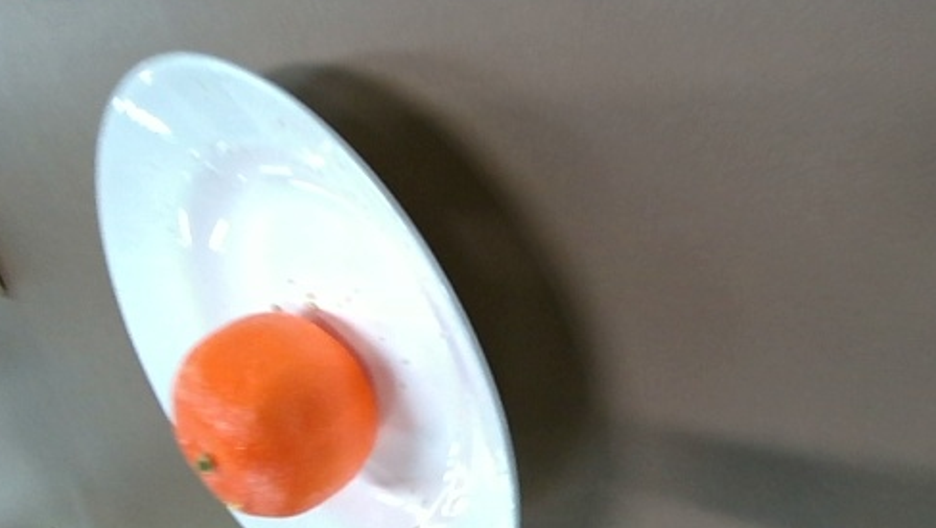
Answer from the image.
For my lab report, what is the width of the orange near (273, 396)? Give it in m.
It measures about 0.067 meters.
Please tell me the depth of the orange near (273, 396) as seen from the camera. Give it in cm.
That's 25.1 centimeters.
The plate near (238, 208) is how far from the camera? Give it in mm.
About 286 millimeters.
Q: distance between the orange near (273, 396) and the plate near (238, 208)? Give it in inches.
About 3.2 inches, straight-line.
